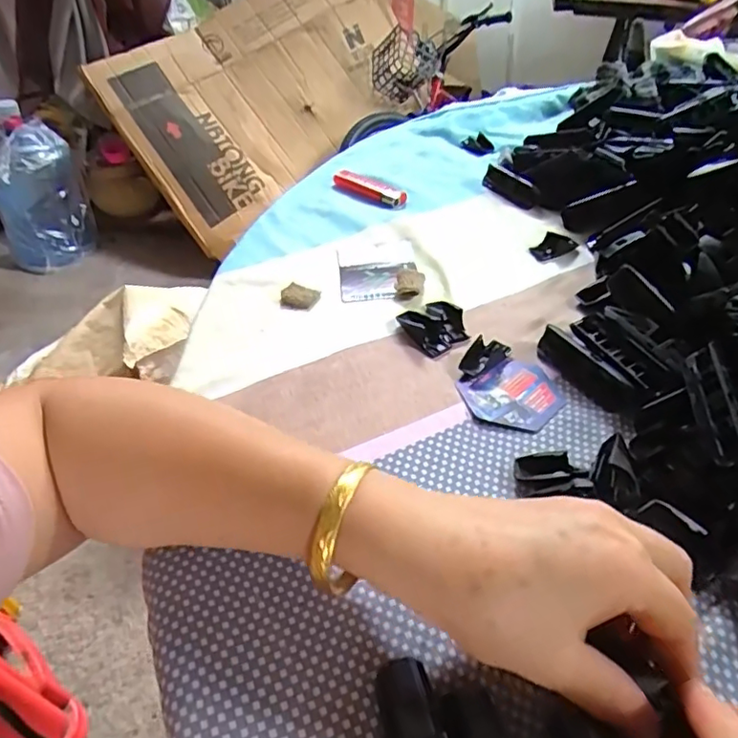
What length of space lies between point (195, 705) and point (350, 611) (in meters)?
0.071

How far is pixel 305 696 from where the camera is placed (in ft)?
0.762

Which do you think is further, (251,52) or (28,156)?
(251,52)

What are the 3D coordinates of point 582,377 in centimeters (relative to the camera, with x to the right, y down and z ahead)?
(13.4, 0.5, 36.4)

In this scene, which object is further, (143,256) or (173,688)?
(143,256)

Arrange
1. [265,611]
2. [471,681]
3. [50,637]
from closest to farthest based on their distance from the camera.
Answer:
[471,681], [265,611], [50,637]

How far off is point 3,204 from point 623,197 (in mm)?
2235

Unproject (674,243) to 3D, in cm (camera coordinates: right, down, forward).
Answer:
(21.4, -8.8, 40.7)

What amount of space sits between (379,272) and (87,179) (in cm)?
213.7

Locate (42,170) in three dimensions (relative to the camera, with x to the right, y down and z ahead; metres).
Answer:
(-1.089, -0.662, 1.935)

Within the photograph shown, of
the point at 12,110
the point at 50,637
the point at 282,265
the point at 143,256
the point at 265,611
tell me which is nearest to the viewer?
the point at 265,611

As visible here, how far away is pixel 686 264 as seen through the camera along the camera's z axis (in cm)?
39.6

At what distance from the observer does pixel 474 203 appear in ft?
1.807

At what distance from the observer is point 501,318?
416 millimetres

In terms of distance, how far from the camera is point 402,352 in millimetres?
386

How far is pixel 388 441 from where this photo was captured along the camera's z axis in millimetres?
329

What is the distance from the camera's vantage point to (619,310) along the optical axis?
379mm

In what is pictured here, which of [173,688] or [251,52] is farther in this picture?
[251,52]

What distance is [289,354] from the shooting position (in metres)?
0.389

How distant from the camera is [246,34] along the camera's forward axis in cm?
219.2

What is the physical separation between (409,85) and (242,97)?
0.637 m

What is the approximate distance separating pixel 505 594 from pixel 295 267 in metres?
0.329

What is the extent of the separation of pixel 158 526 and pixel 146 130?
2.270 meters
